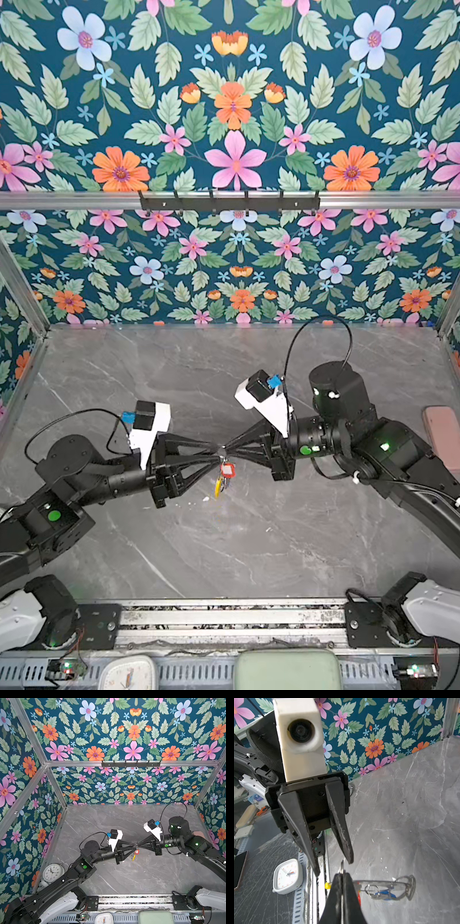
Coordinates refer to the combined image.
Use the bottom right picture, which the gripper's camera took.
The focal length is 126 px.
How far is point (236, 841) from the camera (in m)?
0.724
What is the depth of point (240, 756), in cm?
29.4
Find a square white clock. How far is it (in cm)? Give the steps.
Location: (287, 877)
Opposite edges: (273, 876), (303, 876)
Apparent span = 303 - 273 = 30 px
True span ~ 10.4 cm
Distance = focal length * true span / apparent span = 126 * 10.4 / 30 = 43.7 cm
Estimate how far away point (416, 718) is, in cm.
62.3
